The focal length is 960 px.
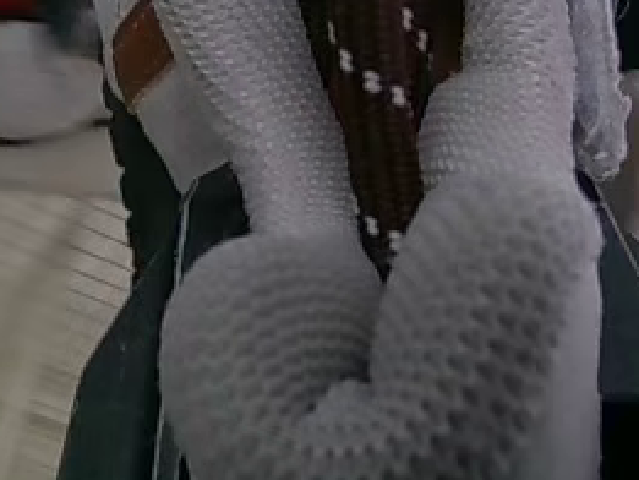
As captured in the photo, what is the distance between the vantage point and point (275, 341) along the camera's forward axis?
0.062 metres

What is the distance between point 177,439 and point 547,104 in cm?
3.5

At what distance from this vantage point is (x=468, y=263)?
60 mm

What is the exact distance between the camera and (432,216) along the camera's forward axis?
63 mm

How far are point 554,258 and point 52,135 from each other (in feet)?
1.719

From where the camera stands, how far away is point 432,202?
6.4cm

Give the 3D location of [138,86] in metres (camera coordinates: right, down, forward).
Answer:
(-0.017, -0.014, 0.087)

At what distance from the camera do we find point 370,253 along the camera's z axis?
0.221 ft

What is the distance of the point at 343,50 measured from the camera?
0.233 feet

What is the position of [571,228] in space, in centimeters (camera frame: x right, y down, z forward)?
(1.6, -0.1, 6.1)

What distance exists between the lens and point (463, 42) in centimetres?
7.3

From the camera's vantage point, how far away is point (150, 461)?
6.4 centimetres

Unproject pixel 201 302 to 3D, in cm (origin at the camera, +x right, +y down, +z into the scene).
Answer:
(-0.8, 0.4, 6.4)

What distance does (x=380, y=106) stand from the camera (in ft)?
0.228
